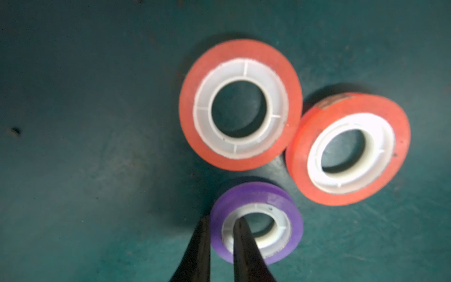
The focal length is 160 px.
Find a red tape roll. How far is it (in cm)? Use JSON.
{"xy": [345, 112], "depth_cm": 6.4}
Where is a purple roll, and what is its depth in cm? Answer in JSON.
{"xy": [252, 197], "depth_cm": 7.5}
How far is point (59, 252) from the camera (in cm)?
9.9
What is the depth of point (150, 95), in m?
0.07
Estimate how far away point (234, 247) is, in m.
0.07
